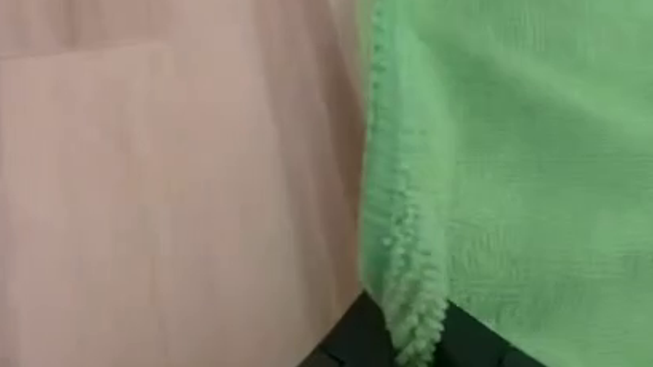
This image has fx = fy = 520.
How far is the green towel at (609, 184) from the end of the gripper fingers? Measure in metres.

0.07

